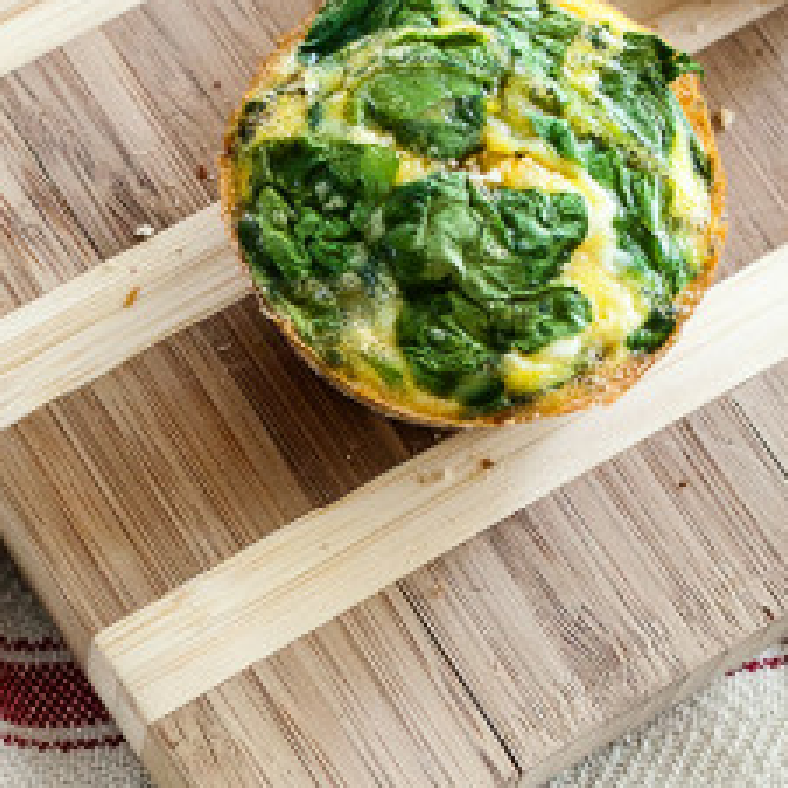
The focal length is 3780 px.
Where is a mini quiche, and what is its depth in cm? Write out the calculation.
Position in the image: (474, 190)
Endpoints: (225, 145), (723, 236)
Size in the image = √((723 − 225)² + (236 − 145)²) = 506 px
Physical size ≈ 7.1 cm
Distance from the camera = focal length × physical size ÷ size in the image = 3780 × 7.1 ÷ 506 = 53.0 cm
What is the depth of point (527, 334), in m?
0.525
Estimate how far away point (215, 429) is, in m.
0.551
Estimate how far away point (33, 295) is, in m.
0.554
